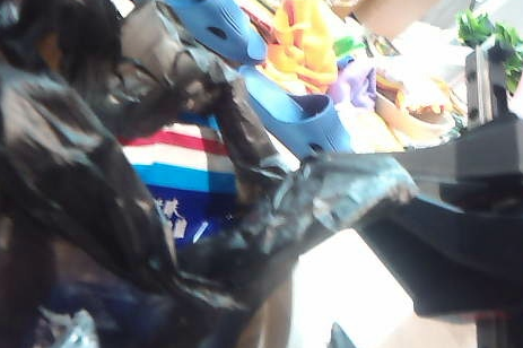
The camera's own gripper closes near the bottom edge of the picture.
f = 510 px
In the gripper's frame of reference, is the crinkled black garbage bag seen at (x=19, y=76) up or down from the jaws' axis, and how much? Tell me briefly.
A correction of 3.4 centimetres up.

With respect to the gripper, is the crinkled black garbage bag seen at (x=19, y=76) located on the left or on the right? Tell me briefly.
Left, that's it.

How far ahead, along the approach direction, is the crinkled black garbage bag seen at (x=19, y=76) from the gripper fingers? Tell me briefly.
Approx. 4.6 centimetres.

